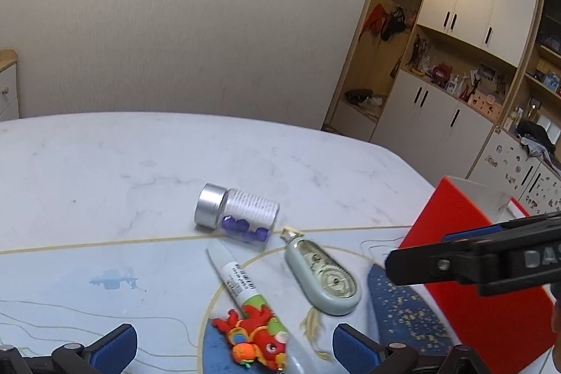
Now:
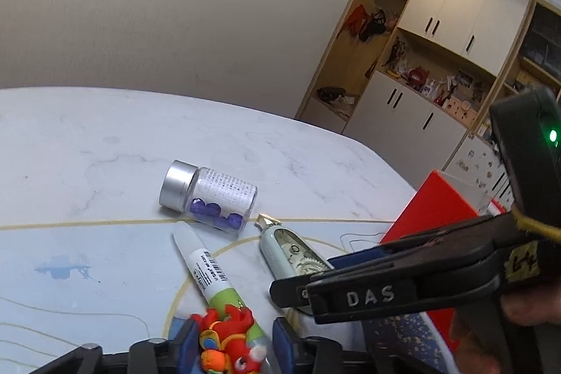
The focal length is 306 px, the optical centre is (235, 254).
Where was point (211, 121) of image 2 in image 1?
[239, 139]
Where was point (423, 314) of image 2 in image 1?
[438, 313]
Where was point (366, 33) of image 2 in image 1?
[387, 33]
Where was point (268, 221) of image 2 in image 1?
[292, 234]
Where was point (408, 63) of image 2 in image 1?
[431, 60]
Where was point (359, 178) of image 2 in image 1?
[381, 185]
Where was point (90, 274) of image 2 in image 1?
[137, 284]
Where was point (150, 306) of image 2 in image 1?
[189, 310]
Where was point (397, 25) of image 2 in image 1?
[416, 22]
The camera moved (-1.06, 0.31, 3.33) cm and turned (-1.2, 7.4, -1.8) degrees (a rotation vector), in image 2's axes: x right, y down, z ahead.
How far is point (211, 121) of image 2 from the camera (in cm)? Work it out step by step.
In image 1: (239, 139)
Lens distortion: too large to triangulate
Depth by eye ≈ 39.9 cm
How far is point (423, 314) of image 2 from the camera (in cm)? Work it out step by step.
In image 1: (438, 313)
Lens distortion: too large to triangulate
Depth by eye ≈ 25.9 cm
